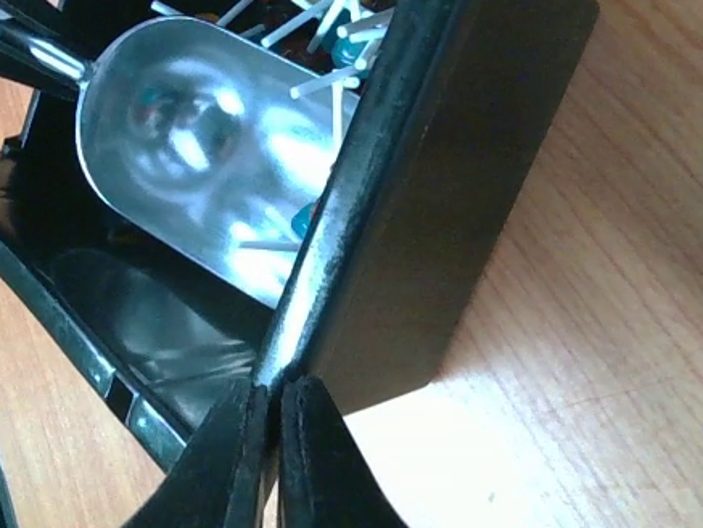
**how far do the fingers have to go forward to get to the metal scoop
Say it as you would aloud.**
ten centimetres

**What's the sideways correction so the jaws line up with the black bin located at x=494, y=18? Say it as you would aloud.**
four centimetres to the right

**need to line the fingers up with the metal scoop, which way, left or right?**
left

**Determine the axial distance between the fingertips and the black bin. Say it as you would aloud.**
four centimetres

